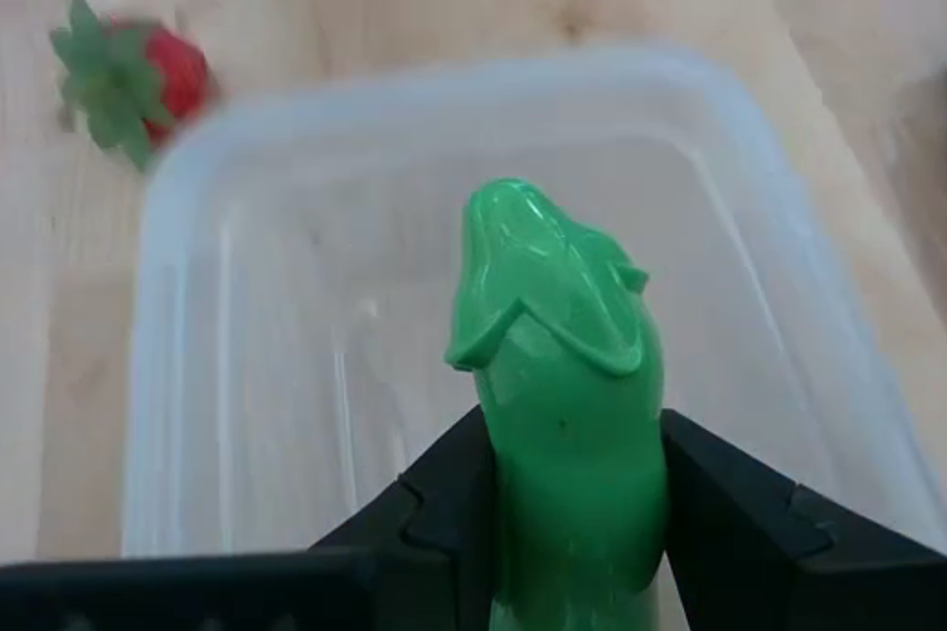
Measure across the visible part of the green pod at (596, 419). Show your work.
Physical span: about 2.6 cm
Edge pixels: (486, 423), (661, 417)
Span in pixels = sqrt((661 - 486)^2 + (423 - 417)^2) = 175 px
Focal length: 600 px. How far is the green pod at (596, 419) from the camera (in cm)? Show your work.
Distance from the camera = focal length * physical span / span in pixels = 600 * 2.6 / 175 = 8.9 cm
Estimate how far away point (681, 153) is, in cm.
13.6
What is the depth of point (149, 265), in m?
0.11
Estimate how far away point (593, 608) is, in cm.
8.8
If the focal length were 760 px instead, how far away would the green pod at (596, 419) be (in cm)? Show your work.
Distance from the camera = focal length * physical span / span in pixels = 760 * 2.6 / 175 = 11.3 cm
